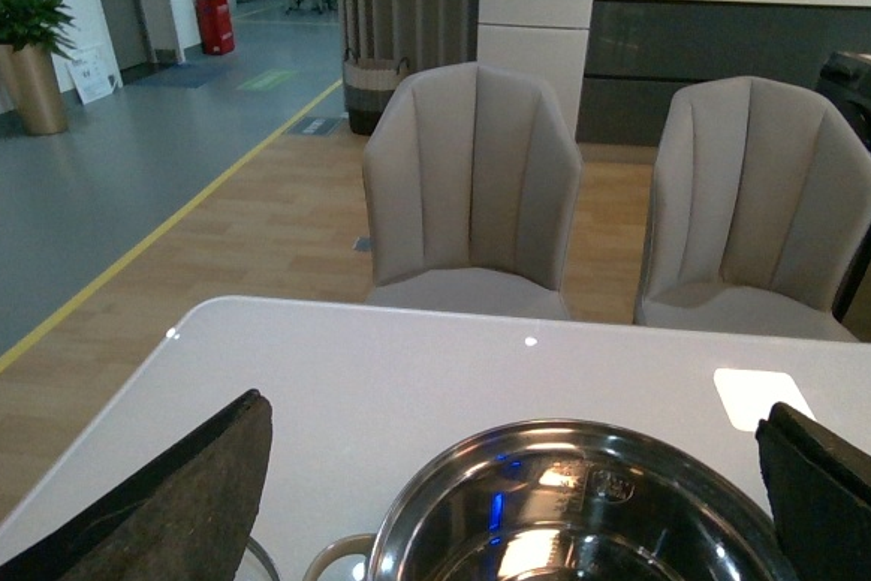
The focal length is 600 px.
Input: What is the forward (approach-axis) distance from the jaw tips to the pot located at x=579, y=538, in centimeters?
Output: around 19.4 centimeters
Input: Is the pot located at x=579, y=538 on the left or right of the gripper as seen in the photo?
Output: right
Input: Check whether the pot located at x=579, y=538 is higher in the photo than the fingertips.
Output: no
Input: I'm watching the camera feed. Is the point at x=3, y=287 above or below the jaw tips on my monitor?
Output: above
